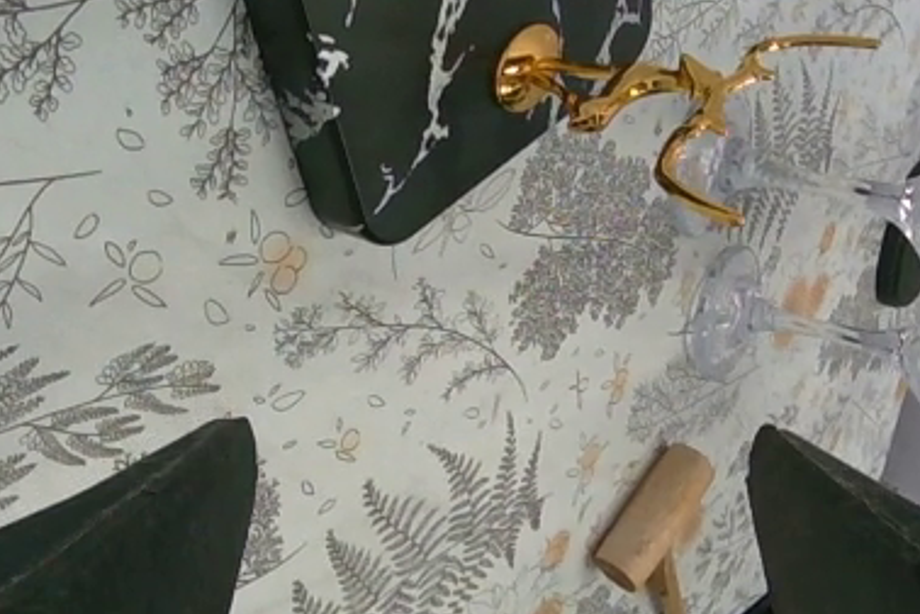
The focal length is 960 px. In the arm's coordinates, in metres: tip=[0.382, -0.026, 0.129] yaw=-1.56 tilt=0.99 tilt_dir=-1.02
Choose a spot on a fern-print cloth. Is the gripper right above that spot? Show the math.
Fern-print cloth: at (40, 252)
Spot straight below the gripper: (108, 285)
Offset right in the image ≈ -0.014 m
Offset up in the image ≈ 0.011 m
Image right, in the arm's axes = (cos(yaw), sin(yaw)) = (cos(-1.56), sin(-1.56)) = (0.011, -1.000)
Image up, in the arm's axes = (-sin(yaw), cos(yaw)) = (1.000, 0.011)
Move = offset right * image right + offset up * image up = -0.014 * (0.011, -1.000) + 0.011 * (1.000, 0.011) = (0.011, 0.014) m
Target = tip + move = (0.382, -0.026) + (0.011, 0.014) = (0.393, -0.012) m
Distance to move = sqrt(0.011^2 + 0.014^2) = 0.018 m
Lined up (within 0.02 m)? 0.018 < 0.02, so yes
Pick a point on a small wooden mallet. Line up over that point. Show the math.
Small wooden mallet: at (636, 554)
Spot straight below the gripper: (108, 285)
Offset right in the image ≈ 0.220 m
Offset up in the image ≈ -0.198 m
Image right, in the arm's axes = (cos(yaw), sin(yaw)) = (cos(-1.56), sin(-1.56)) = (0.011, -1.000)
Image up, in the arm's axes = (-sin(yaw), cos(yaw)) = (1.000, 0.011)
Move = offset right * image right + offset up * image up = 0.220 * (0.011, -1.000) + (-0.198) * (1.000, 0.011) = (-0.196, -0.222) m
Target = tip + move = (0.382, -0.026) + (-0.196, -0.222) = (0.186, -0.248) m
Distance to move = sqrt((-0.196)^2 + (-0.222)^2) = 0.296 m
Already lined up (within 0.02 m)? 0.296 >= 0.02, so no
